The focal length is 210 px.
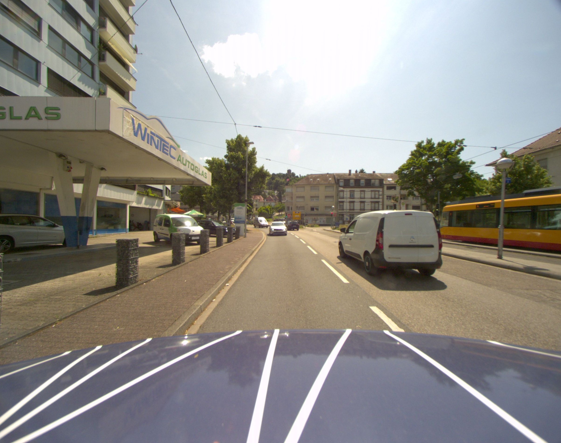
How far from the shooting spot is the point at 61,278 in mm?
5411

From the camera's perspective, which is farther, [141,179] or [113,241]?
[113,241]

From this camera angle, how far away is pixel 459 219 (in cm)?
1692

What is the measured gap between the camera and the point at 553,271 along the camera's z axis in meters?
6.53

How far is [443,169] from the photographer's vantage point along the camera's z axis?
26511mm

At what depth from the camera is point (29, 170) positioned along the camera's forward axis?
10.5 meters

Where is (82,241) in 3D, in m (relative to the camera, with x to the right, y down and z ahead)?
(-8.75, 0.87, 9.27)

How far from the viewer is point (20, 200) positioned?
38.5ft

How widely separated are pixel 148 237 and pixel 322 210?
167 ft

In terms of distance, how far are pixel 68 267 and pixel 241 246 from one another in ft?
25.3

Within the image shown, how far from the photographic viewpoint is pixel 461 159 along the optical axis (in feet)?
74.4

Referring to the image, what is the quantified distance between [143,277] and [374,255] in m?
6.11

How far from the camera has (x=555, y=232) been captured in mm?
10447

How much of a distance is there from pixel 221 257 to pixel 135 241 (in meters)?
9.58

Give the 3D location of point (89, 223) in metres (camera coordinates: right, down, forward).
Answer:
(-8.76, 0.07, 9.63)

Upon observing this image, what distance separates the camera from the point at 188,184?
1296 centimetres

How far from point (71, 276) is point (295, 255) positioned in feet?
25.3

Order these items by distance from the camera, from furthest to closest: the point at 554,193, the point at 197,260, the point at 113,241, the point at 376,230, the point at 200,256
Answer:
the point at 113,241 → the point at 554,193 → the point at 200,256 → the point at 197,260 → the point at 376,230

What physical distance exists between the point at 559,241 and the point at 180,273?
16.7 metres

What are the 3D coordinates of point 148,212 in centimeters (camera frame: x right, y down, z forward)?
(-1621, -108, 2598)

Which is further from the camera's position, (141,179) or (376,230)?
(141,179)

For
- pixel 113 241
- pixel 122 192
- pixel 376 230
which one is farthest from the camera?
pixel 122 192

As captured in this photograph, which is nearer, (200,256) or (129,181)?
(200,256)
